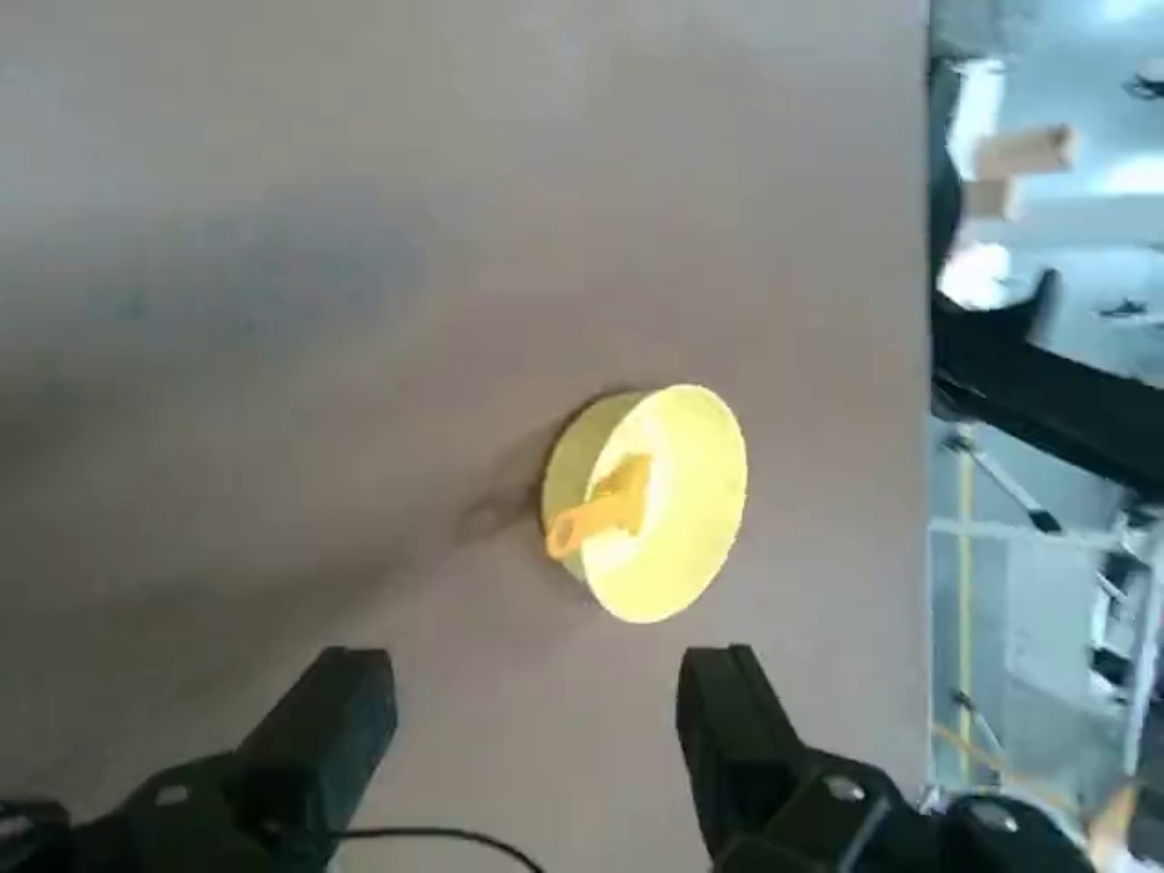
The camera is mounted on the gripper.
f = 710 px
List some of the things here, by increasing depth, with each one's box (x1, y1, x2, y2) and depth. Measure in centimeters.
1. yellow bowl: [542, 386, 748, 624], 38.9 cm
2. black office chair: [928, 60, 1164, 504], 90.2 cm

